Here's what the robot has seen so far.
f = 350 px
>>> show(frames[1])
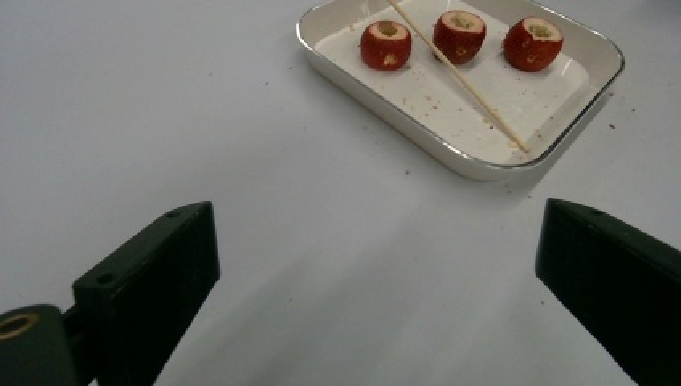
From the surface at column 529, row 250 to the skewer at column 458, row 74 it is 103 millimetres.
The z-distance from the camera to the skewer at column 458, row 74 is 194 millimetres.
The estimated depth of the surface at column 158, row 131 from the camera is 168 millimetres.
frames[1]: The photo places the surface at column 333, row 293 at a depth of 129 millimetres.
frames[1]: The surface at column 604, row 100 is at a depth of 205 millimetres.
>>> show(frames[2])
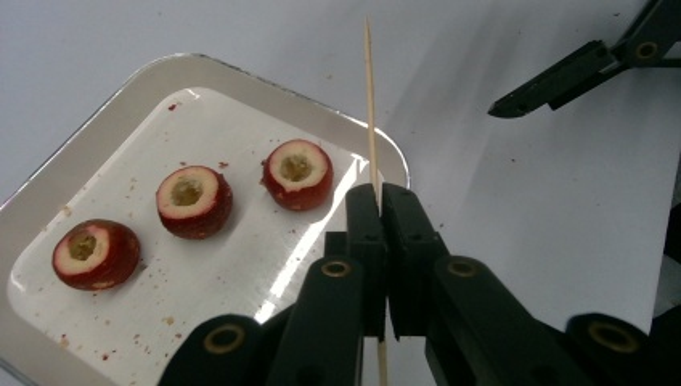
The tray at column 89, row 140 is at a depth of 165 millimetres.
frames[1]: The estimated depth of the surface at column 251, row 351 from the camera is 117 millimetres.
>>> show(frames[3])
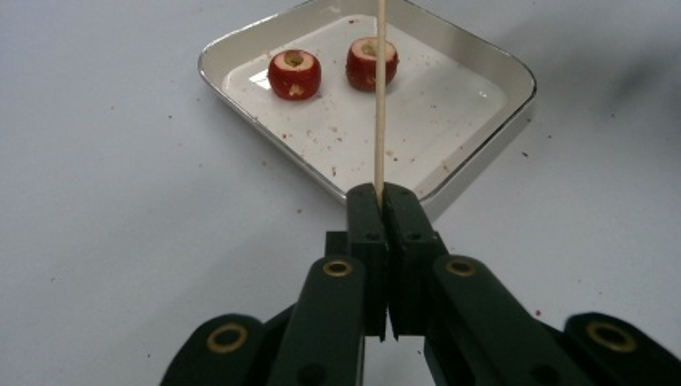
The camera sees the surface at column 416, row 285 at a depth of 74 millimetres.
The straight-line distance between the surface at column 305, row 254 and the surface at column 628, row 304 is 136 millimetres.
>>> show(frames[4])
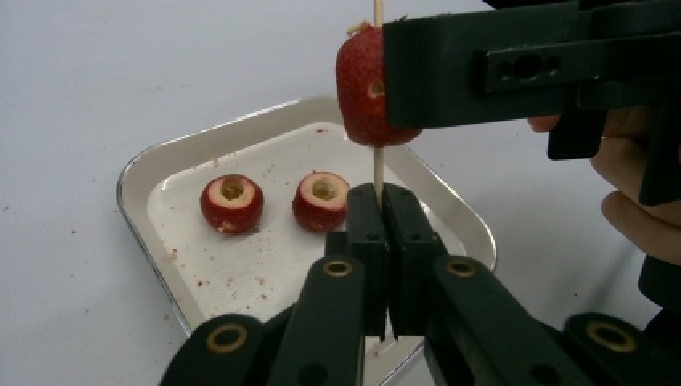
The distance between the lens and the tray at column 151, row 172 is 174 millimetres.
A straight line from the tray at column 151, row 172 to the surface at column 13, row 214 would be 60 millimetres long.
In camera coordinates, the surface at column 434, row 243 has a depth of 73 millimetres.
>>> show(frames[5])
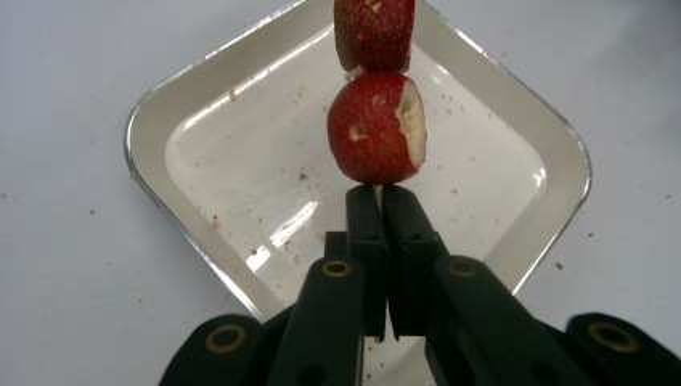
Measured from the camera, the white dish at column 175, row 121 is 144 millimetres away.
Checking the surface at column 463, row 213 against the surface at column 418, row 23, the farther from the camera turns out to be the surface at column 418, row 23.
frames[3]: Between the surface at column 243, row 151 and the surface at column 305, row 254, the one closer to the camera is the surface at column 305, row 254.
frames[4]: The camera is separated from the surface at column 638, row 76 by 69 millimetres.
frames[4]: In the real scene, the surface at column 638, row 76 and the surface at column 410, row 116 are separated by 46 millimetres, point to point.
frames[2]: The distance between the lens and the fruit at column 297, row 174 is 151 millimetres.
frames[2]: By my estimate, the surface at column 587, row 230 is 160 millimetres from the camera.
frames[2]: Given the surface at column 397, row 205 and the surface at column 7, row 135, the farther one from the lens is the surface at column 7, row 135.
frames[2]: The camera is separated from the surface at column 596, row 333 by 55 millimetres.
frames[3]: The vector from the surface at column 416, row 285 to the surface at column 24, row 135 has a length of 205 millimetres.
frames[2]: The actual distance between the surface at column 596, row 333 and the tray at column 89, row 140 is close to 200 millimetres.
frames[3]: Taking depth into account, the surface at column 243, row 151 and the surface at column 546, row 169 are 159 millimetres apart.
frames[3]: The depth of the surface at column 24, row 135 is 173 millimetres.
